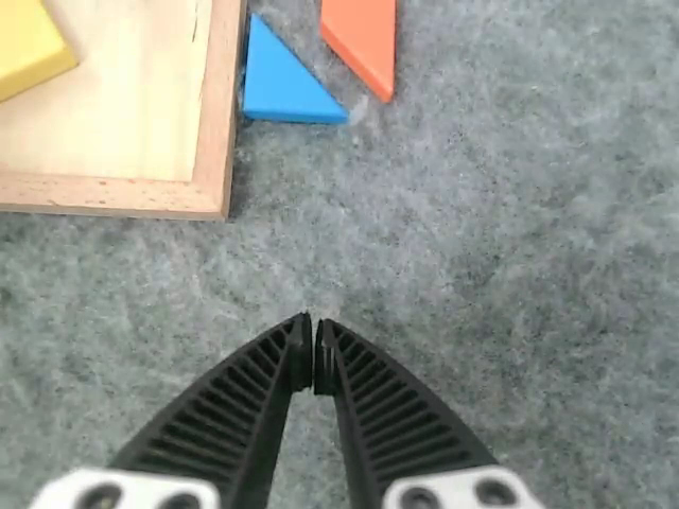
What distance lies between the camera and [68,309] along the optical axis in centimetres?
14.3

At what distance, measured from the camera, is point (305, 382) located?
11.9 centimetres

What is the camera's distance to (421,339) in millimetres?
148

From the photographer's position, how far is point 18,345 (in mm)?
140

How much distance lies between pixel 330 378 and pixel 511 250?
0.077m

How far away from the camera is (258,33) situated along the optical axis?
0.158 meters

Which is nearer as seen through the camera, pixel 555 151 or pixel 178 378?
pixel 178 378

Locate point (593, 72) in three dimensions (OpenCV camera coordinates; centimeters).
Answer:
(8.8, -6.6, 17.3)

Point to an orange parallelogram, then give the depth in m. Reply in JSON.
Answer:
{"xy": [363, 42], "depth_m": 0.158}

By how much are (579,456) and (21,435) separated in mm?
162

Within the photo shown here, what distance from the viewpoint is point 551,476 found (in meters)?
0.141

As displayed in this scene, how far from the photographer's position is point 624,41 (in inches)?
6.94

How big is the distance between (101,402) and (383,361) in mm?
86

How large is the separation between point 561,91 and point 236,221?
12.2cm

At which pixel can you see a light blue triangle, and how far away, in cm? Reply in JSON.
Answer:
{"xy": [282, 84], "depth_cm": 15.4}

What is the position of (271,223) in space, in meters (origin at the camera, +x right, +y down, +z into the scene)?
(-0.025, -0.010, 0.152)

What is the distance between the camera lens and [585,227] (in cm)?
15.9
